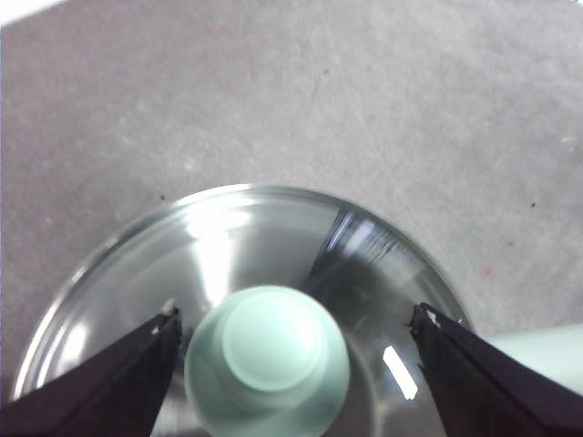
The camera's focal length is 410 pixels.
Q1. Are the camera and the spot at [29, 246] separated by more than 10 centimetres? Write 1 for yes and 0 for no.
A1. 1

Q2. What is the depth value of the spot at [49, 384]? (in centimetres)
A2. 8.2 centimetres

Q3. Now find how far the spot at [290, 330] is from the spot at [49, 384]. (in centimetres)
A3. 5.5 centimetres

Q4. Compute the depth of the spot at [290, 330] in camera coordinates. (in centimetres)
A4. 11.1 centimetres

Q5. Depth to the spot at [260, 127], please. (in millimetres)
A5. 392 millimetres

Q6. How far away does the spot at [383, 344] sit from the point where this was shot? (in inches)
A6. 7.5 inches

